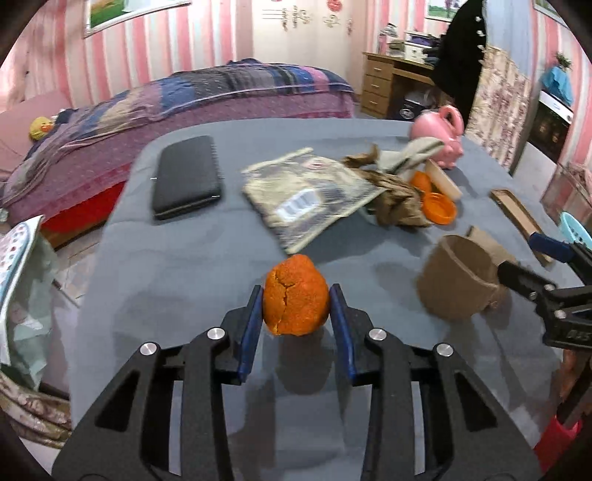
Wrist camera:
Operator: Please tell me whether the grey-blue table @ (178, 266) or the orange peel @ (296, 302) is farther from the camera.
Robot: the grey-blue table
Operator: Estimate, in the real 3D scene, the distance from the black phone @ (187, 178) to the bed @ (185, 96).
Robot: 84.4 centimetres
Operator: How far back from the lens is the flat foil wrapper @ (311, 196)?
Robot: 18.3 centimetres
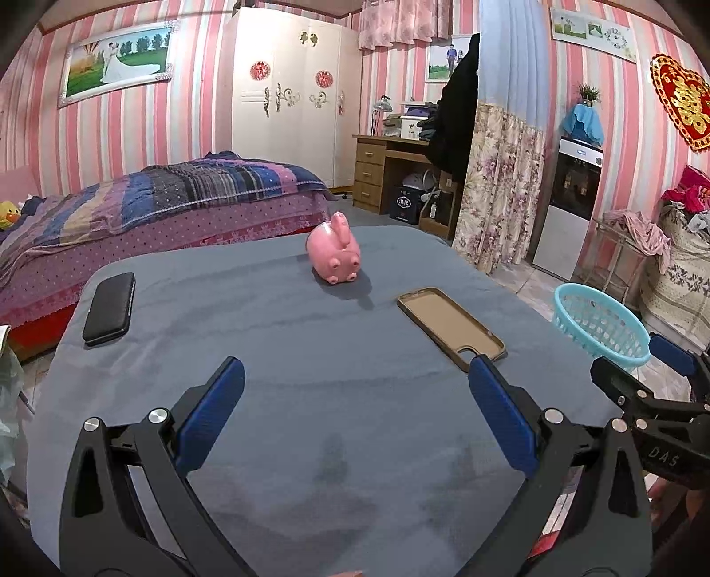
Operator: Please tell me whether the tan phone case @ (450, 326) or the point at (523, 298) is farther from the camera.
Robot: the point at (523, 298)
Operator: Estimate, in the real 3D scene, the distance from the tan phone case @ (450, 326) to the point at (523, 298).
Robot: 133.8 centimetres
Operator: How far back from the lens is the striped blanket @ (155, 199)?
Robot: 87.9 centimetres
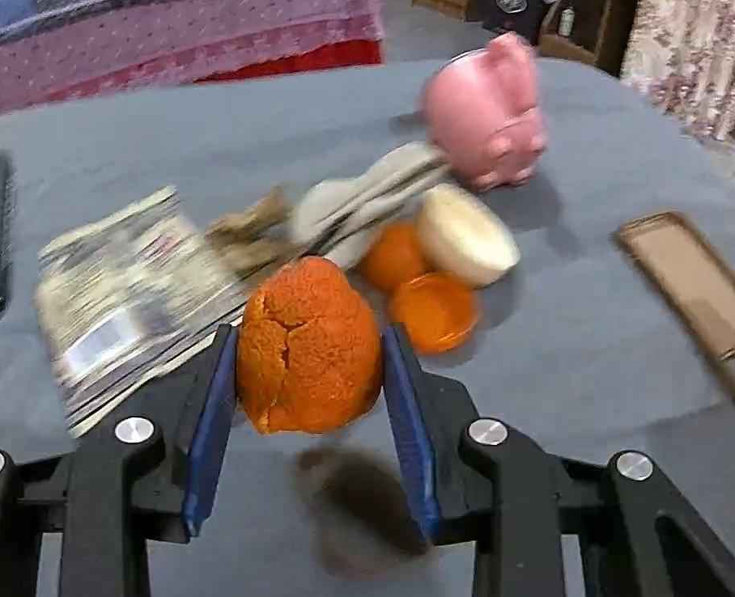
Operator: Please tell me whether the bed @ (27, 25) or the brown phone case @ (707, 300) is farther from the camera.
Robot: the bed
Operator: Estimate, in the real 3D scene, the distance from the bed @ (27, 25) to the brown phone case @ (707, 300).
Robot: 110.5 centimetres
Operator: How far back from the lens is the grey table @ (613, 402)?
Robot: 22.3 centimetres
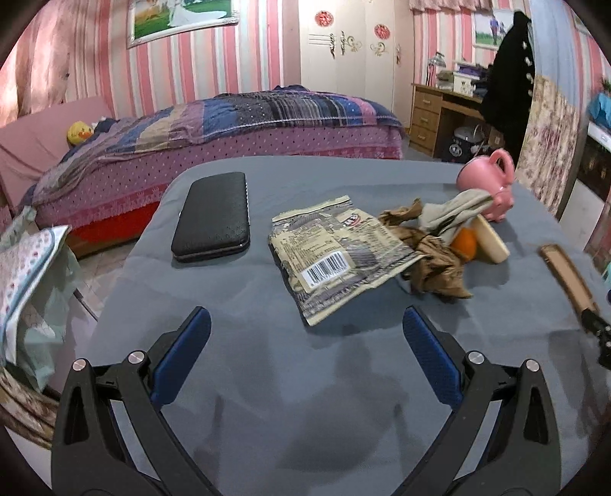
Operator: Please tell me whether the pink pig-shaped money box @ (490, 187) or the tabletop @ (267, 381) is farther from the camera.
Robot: the pink pig-shaped money box
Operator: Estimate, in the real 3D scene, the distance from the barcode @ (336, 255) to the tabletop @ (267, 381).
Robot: 10.1 centimetres
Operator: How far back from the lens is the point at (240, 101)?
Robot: 109.7 centimetres
